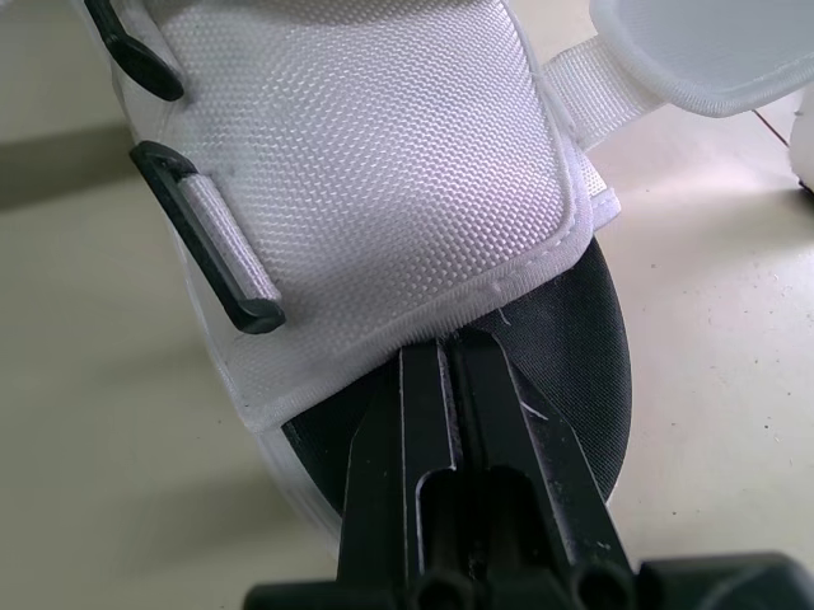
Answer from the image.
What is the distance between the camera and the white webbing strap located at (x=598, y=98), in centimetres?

11.2 cm

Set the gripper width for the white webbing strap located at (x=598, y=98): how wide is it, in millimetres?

19 mm

